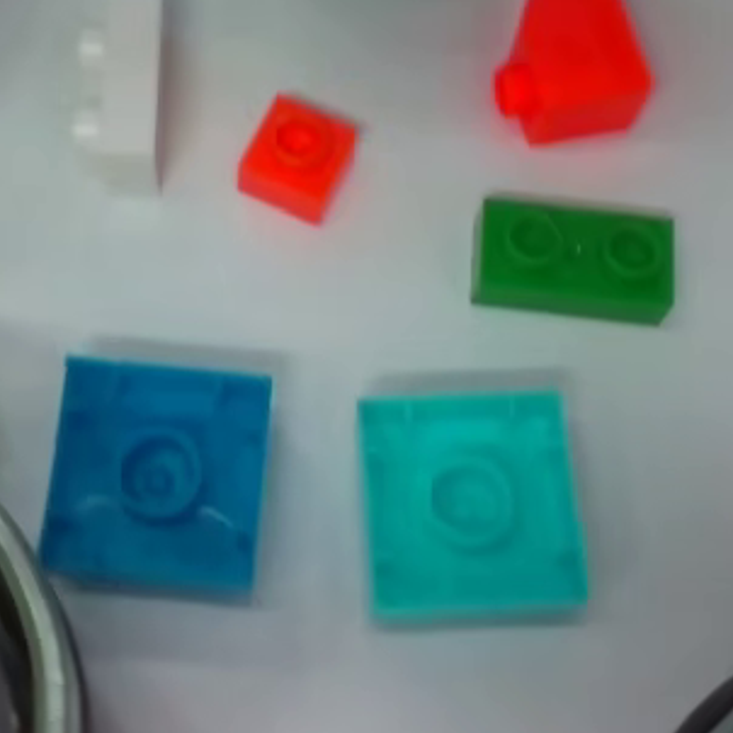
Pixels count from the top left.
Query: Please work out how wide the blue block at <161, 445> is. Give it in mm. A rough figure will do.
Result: Approximately 31 mm.
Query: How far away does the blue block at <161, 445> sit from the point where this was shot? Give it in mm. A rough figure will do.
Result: 222 mm from the camera.
